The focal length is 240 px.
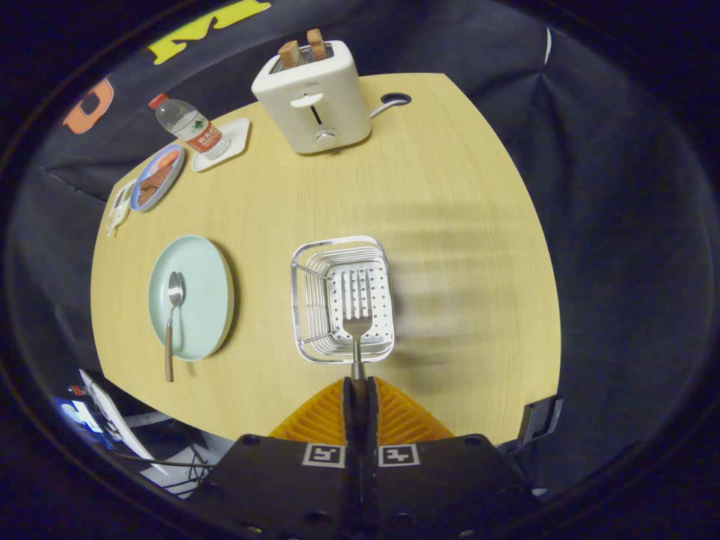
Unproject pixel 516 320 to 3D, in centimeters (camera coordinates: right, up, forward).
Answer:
(19.2, -7.1, 24.6)

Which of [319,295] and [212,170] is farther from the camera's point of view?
[212,170]

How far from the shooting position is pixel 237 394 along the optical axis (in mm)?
272

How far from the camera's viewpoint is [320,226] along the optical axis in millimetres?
310

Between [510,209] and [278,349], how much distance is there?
1.229 feet

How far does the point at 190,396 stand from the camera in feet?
0.919

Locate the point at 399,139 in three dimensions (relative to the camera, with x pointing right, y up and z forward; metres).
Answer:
(0.060, 0.233, 0.321)

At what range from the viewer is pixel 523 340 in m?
0.239

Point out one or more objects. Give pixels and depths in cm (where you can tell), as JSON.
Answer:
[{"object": "white coaster", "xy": [225, 142], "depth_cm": 35.9}, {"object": "wooden table", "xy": [448, 226], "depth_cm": 28.4}, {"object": "pale green plate", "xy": [202, 295], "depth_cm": 30.6}, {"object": "wire cutlery holder", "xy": [342, 298]}, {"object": "fork", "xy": [357, 334]}]

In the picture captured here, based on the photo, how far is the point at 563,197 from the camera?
1.243 feet

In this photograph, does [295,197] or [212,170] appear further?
[212,170]

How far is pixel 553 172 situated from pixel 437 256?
1.717 feet

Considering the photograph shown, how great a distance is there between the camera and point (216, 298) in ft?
0.987

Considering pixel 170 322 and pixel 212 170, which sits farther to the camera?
pixel 212 170

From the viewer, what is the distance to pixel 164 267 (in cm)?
31.7

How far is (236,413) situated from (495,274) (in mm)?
430

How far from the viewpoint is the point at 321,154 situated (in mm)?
337

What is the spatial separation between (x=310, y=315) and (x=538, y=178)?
621mm
